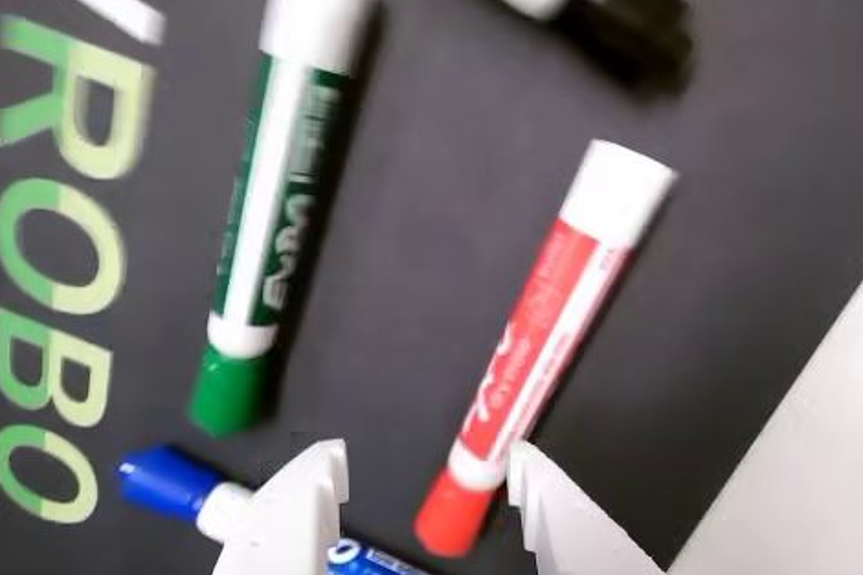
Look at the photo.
> Which half of the photo could you skip when looking for the red marker located at (x=619, y=188), left or right?
Left.
> If the red marker located at (x=619, y=188) is nudged a bit to the right in the camera view, does the horizontal gap between it and the green marker located at (x=316, y=8) shrink?
No.
